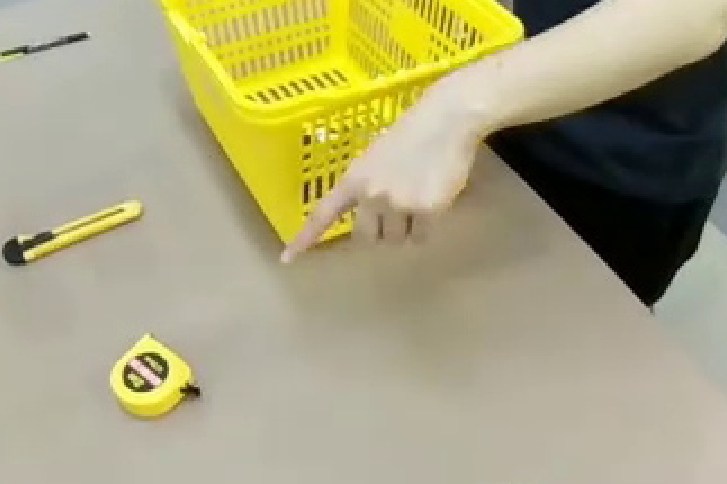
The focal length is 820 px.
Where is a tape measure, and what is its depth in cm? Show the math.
Location: (154, 374)
Edges: (124, 410), (180, 354)
Span in pixels = sqrt((180 - 124)^2 + (410 - 354)^2) = 79 px
True span: about 6.3 cm
Distance from the camera = focal length * true span / span in pixels = 820 * 6.3 / 79 = 65.4 cm
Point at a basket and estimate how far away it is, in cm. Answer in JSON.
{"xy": [377, 100], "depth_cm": 61.4}
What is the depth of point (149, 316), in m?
0.71
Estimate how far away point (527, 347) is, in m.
0.65
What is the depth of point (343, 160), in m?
0.66
